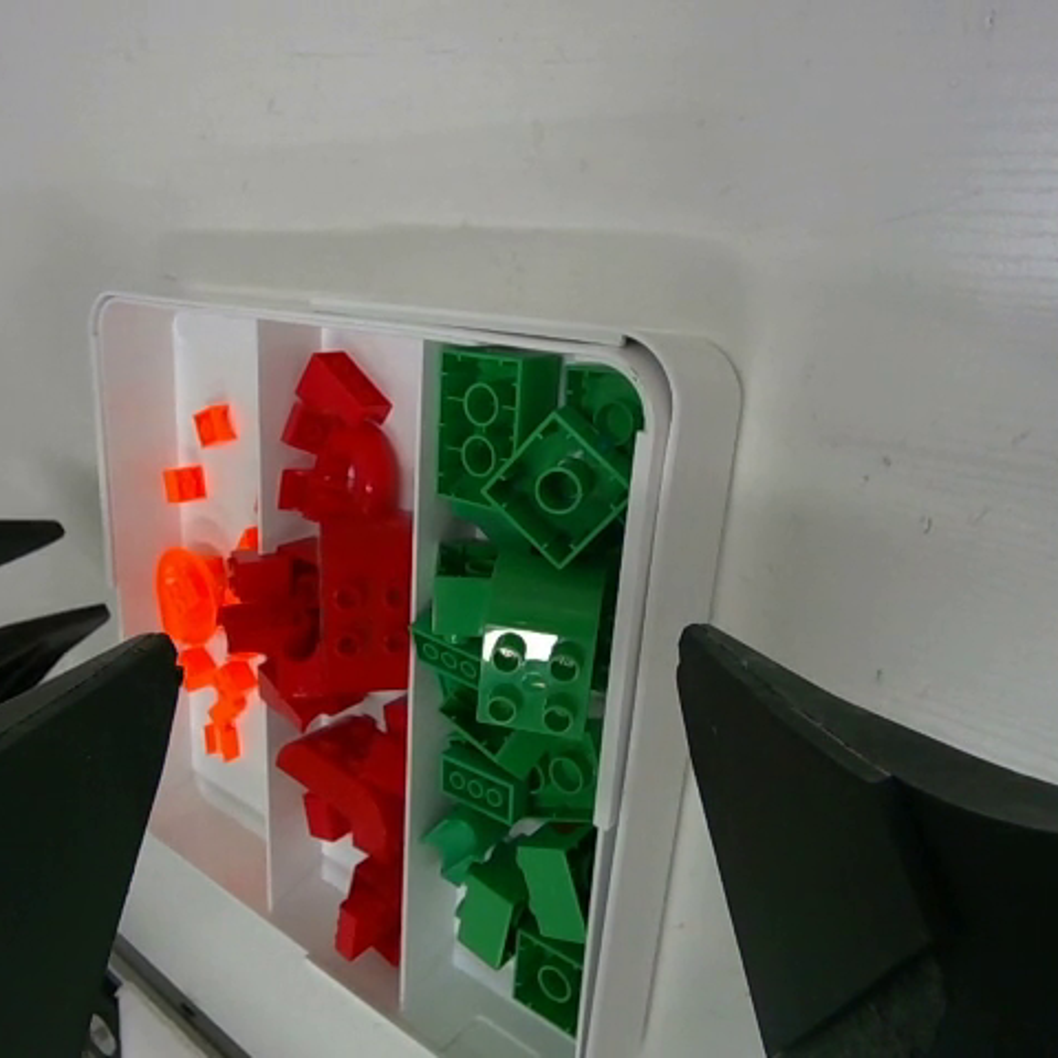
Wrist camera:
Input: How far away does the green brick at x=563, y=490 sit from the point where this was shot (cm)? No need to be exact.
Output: 24 centimeters
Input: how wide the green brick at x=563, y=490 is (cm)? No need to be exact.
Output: 3 centimeters
